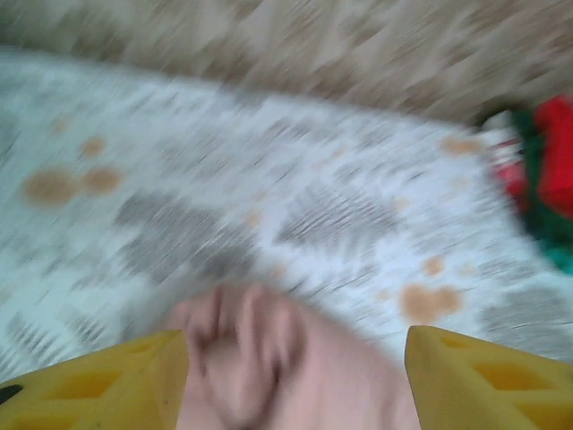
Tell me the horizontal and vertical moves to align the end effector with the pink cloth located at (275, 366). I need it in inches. Left by 0.4 inches; down by 4.0 inches
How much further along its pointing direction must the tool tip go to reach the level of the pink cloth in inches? 3.1 inches
